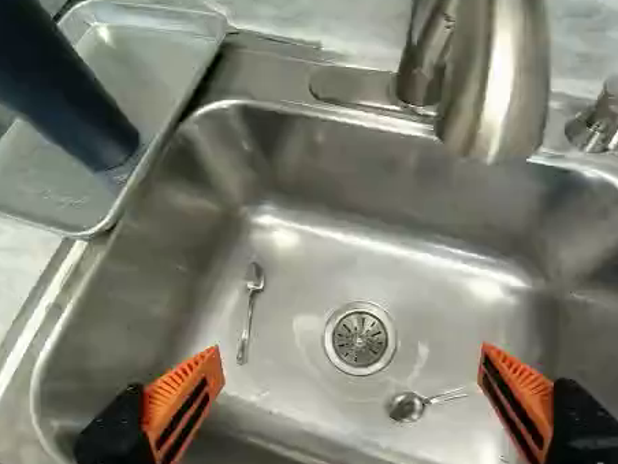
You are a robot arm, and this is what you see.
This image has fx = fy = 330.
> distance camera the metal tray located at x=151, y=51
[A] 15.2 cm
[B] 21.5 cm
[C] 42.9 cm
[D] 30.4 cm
C
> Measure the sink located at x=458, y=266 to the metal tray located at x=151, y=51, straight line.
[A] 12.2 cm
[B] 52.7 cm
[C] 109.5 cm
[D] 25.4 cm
B
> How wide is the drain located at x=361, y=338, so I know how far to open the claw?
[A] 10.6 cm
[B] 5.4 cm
A
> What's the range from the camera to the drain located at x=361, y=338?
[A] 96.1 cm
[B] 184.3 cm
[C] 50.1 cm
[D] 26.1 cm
C
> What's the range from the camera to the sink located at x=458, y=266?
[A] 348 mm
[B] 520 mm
B
